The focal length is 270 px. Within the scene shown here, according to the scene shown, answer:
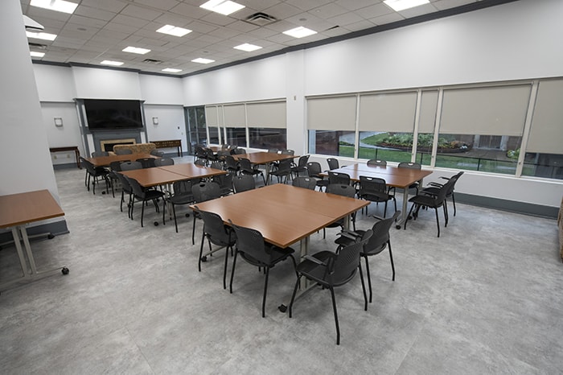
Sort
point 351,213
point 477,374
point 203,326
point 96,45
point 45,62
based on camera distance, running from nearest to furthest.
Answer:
point 477,374
point 203,326
point 351,213
point 96,45
point 45,62

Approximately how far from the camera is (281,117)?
340 inches

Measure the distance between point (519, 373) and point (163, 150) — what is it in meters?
12.9

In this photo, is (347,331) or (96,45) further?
(96,45)

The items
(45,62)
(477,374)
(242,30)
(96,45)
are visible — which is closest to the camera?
(477,374)

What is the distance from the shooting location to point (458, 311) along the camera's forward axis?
2455 mm

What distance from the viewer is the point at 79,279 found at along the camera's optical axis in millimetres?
2996

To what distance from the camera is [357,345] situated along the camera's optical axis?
6.80 ft

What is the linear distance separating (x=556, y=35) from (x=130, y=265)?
22.9ft

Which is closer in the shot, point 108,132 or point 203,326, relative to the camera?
point 203,326

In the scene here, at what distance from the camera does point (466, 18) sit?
4914 millimetres

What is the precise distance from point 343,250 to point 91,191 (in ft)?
22.8

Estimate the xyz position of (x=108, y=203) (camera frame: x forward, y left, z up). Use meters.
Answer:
(5.64, 3.59, -0.34)

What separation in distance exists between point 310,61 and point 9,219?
6929mm

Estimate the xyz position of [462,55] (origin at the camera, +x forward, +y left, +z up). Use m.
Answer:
(5.04, -3.37, 2.46)

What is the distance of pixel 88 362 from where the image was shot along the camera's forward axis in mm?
1958

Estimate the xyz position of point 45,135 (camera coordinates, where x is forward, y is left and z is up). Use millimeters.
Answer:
(3869, 3373, 741)

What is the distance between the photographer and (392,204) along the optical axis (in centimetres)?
548

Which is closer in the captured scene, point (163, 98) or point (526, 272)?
point (526, 272)

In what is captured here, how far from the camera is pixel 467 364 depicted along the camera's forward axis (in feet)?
6.28

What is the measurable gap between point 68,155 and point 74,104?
74.8 inches

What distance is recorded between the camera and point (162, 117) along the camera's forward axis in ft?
39.7

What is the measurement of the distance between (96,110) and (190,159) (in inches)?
145
